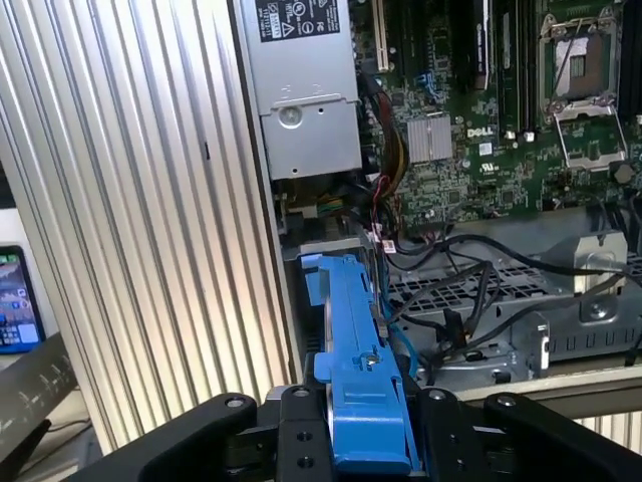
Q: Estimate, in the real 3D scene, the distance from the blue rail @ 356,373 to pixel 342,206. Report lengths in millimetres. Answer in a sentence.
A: The vector from the blue rail @ 356,373 to pixel 342,206 has a length of 267 millimetres.
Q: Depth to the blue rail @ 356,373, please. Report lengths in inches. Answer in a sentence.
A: From where the picture was taken, the blue rail @ 356,373 is about 5 inches away.
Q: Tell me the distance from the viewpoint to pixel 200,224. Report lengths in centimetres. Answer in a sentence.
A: In this image, the depth of pixel 200,224 is roughly 46 centimetres.
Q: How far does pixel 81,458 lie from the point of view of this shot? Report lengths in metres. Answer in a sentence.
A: The estimated depth of pixel 81,458 from the camera is 0.58 metres.
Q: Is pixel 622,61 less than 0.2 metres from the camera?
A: no
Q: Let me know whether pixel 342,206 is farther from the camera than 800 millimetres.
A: no
